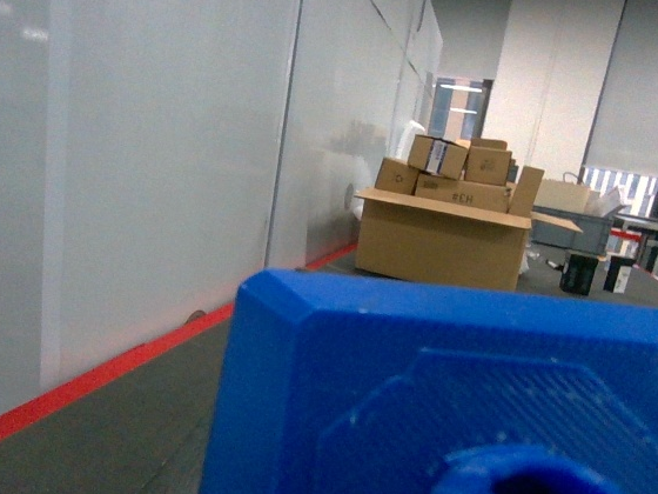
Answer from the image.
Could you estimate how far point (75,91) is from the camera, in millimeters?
Close to 581 mm.

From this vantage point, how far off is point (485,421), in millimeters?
The camera is 66 mm from point (485,421).

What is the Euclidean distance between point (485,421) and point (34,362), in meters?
roughly 0.668 m

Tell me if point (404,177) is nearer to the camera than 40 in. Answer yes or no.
no

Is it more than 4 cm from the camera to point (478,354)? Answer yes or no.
yes

